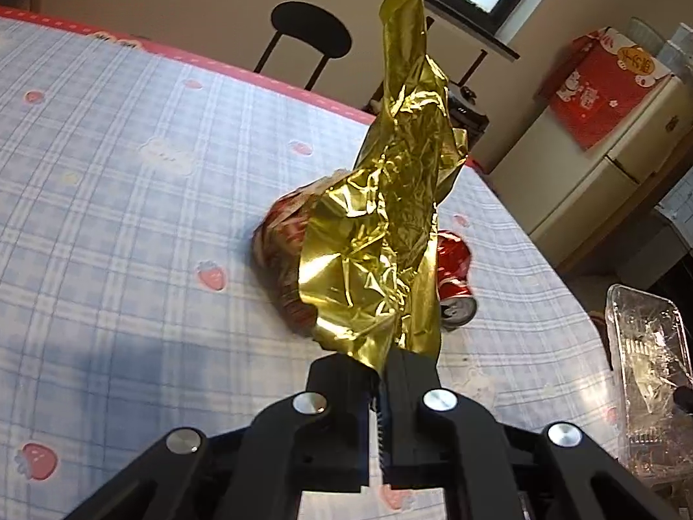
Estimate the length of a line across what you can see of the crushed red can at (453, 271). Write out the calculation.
Physical size ≈ 10.4 cm
Edges: (449, 231), (460, 325)
Apparent size = sqrt((460 - 449)^2 + (325 - 231)^2) = 95 px
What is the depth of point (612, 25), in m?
1.63
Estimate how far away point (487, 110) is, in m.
1.89
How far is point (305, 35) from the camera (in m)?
1.01
